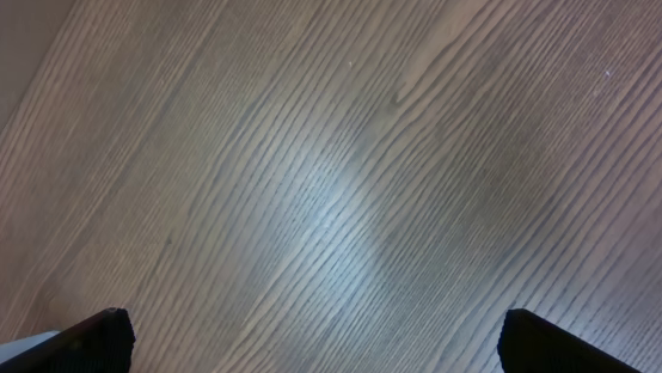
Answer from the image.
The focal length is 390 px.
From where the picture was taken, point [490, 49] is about 36.4 cm away.
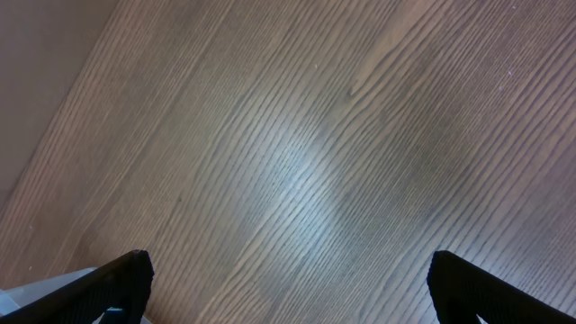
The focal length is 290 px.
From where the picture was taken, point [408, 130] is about 35.6 cm away.
